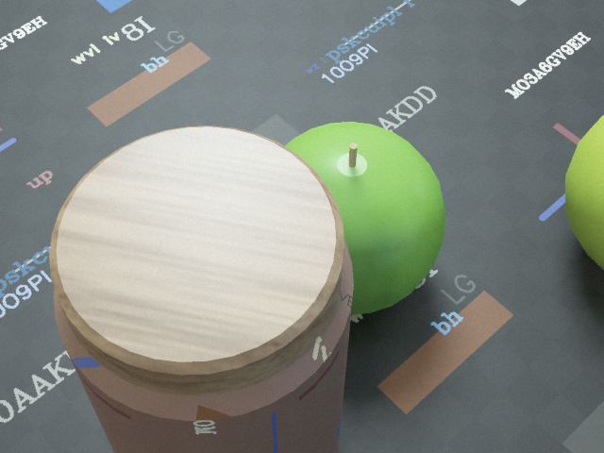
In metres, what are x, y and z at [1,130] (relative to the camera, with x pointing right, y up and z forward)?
(-0.130, 0.042, 0.410)

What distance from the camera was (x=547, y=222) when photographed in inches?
15.13

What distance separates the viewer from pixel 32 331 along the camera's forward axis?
0.357 meters

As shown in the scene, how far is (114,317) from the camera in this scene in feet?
0.663

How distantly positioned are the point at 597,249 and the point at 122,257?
19.7 centimetres

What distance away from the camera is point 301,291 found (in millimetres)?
206

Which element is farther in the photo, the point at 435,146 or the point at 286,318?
the point at 435,146

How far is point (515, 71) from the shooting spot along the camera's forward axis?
43.0 cm

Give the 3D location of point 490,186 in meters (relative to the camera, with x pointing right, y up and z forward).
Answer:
(0.078, 0.017, 0.394)

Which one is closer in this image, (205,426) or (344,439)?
(205,426)

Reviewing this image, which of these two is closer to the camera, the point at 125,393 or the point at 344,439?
the point at 125,393

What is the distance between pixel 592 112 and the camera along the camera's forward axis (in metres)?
0.416

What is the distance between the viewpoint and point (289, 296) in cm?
20.5

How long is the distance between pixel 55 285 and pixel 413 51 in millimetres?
268

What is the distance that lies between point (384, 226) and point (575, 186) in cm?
8.0

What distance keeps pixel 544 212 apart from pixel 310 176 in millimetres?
191

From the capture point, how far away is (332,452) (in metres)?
0.289
